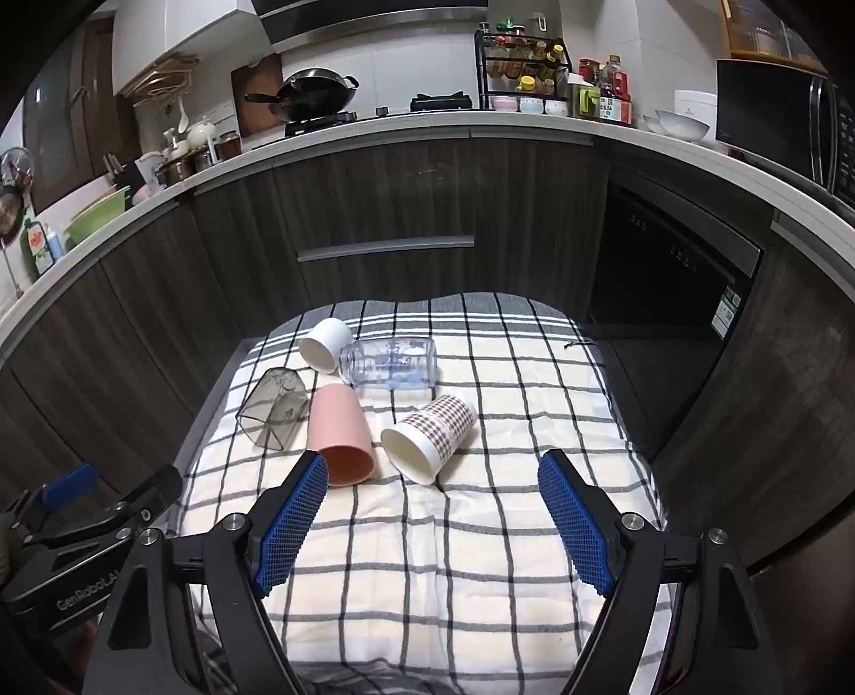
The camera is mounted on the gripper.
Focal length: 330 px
**Question:** If a sensor reports each object's distance from the lens in meters, which reading would be lower, the patterned paper cup @ (420,445) or the white cup @ (325,341)?
**Answer:** The patterned paper cup.

**Question:** Were both items moved onto the same ray from the camera without changing their distances, which would be the occluder, the patterned paper cup @ (420,445) or the white cup @ (325,341)?
**Answer:** The patterned paper cup.

